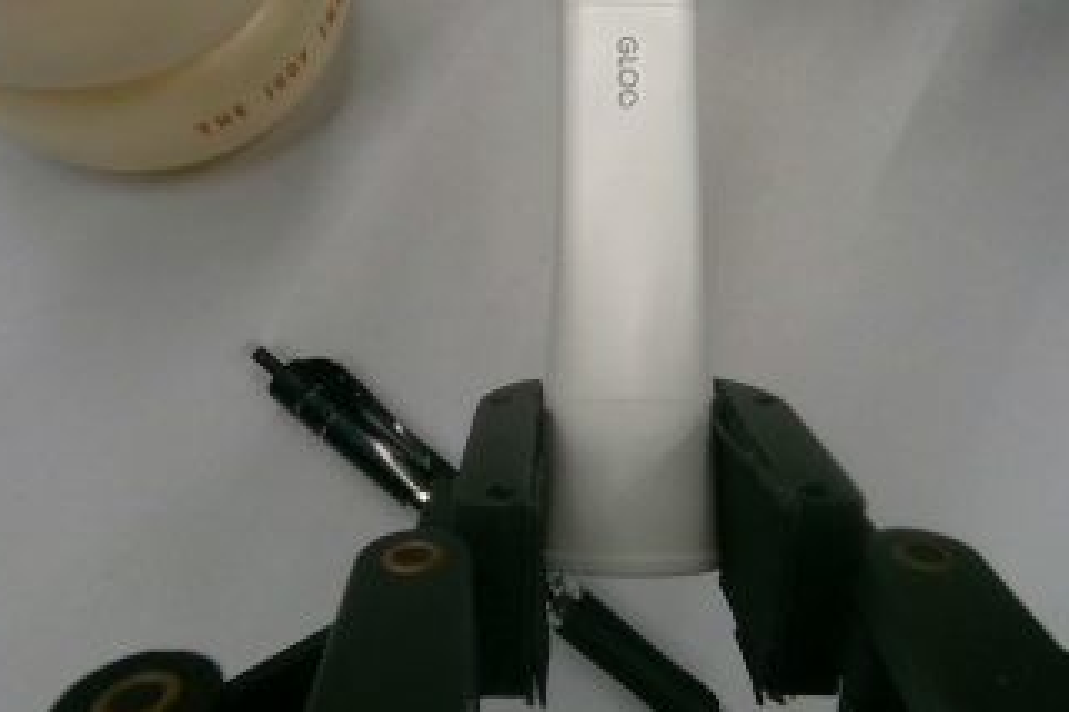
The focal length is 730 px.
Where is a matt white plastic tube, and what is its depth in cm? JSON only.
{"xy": [627, 374], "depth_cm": 7.9}
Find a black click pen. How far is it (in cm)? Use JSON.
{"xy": [314, 387], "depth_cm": 16.6}
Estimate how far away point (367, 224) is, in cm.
18.5
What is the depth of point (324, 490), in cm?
17.1
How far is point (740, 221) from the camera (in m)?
0.191
